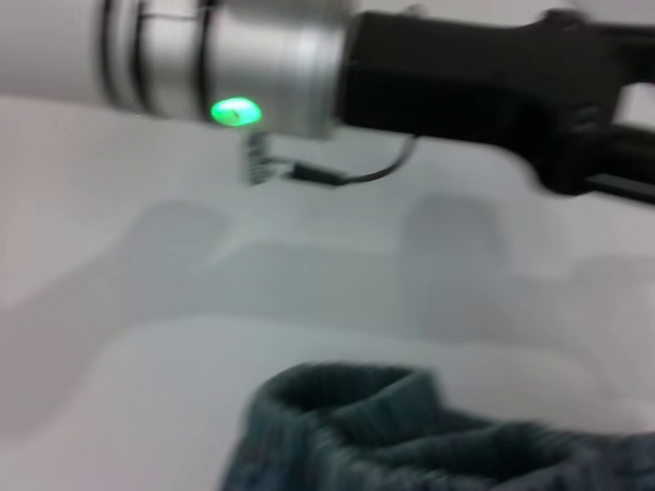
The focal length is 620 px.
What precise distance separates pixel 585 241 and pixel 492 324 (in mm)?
86

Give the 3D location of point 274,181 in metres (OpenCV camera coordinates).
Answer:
(-0.040, -0.044, 0.414)

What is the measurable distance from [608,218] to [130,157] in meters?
0.318

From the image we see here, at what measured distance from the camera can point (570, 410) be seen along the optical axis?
1.009 ft

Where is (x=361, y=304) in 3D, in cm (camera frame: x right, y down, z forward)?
(1.5, 3.2, 35.0)

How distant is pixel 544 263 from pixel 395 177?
0.111 metres

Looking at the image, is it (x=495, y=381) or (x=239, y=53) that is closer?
(x=239, y=53)

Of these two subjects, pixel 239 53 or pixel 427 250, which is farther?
pixel 427 250

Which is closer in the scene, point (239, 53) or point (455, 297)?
point (239, 53)

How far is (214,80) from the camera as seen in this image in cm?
19.2

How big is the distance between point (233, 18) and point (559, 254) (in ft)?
0.834

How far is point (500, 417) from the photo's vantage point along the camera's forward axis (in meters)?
0.307

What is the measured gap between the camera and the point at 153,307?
35.4 cm

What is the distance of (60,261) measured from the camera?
0.377 m

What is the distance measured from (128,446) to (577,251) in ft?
0.884

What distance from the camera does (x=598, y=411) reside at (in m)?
0.307

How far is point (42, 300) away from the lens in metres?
0.360

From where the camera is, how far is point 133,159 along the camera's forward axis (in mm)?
434

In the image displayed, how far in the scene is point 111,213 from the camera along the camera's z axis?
1.318 ft

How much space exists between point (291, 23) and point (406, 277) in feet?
0.661

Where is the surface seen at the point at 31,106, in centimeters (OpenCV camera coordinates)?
(-23.0, -10.6, 47.5)
